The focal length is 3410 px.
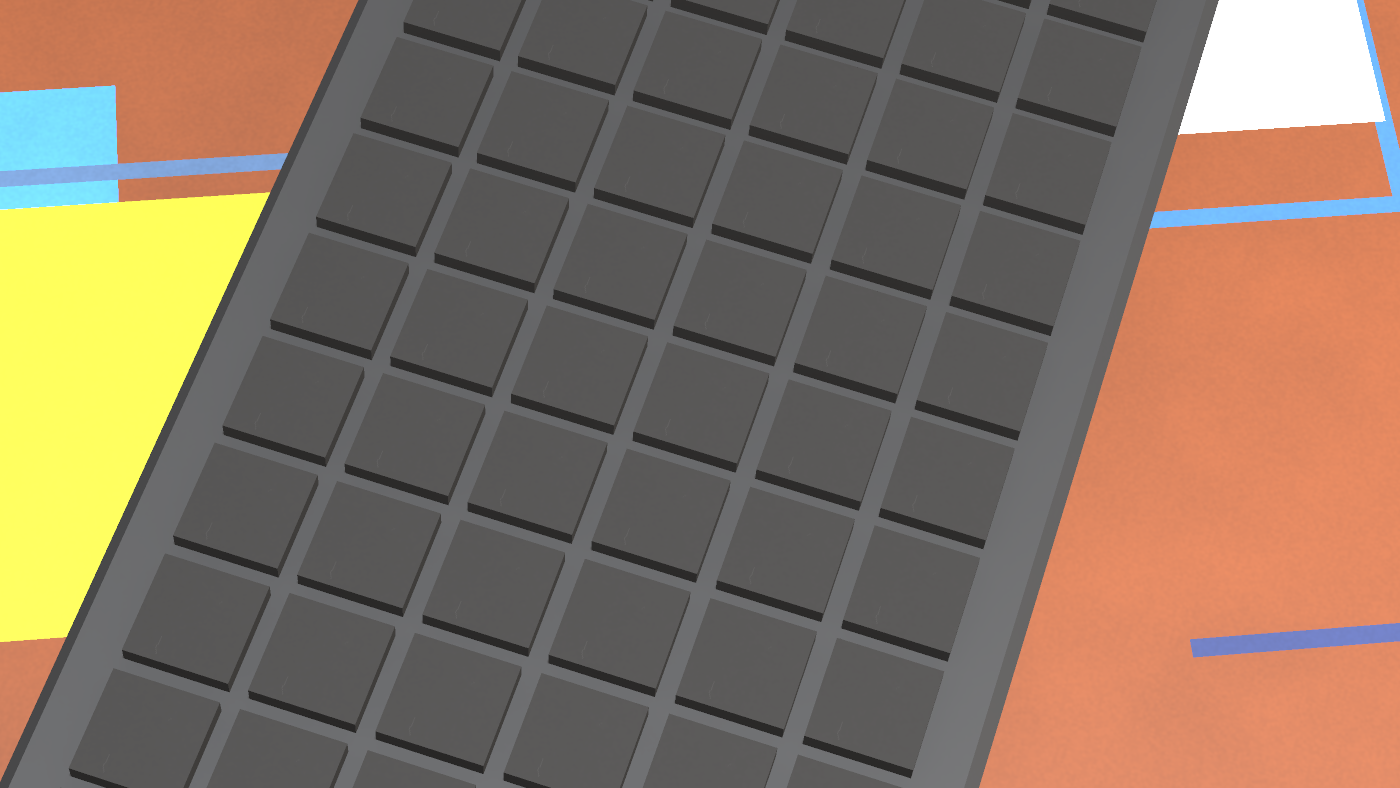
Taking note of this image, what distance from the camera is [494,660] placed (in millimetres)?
482

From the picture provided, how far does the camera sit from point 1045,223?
0.525 meters

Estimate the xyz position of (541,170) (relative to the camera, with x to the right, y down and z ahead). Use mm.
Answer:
(-24, -34, 522)

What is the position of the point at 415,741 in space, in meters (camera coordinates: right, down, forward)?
(-0.040, 0.049, 0.476)

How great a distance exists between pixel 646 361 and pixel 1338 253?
0.115 meters

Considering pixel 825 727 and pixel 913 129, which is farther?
pixel 913 129

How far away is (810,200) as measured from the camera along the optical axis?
52.2 cm

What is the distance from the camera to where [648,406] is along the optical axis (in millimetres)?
503

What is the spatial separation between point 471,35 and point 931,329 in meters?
0.086

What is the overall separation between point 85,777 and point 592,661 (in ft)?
0.237

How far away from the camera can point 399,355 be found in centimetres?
50.5

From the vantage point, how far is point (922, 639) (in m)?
0.487

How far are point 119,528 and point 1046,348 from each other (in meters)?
0.140

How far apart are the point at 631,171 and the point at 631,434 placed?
0.044 meters

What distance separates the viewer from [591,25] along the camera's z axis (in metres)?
0.535

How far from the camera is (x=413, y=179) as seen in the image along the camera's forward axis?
520 mm

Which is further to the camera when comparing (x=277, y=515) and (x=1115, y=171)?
(x=1115, y=171)

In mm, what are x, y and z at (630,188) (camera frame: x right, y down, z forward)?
(-11, -31, 521)

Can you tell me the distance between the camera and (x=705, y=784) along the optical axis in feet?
1.558

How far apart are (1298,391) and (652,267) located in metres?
0.103
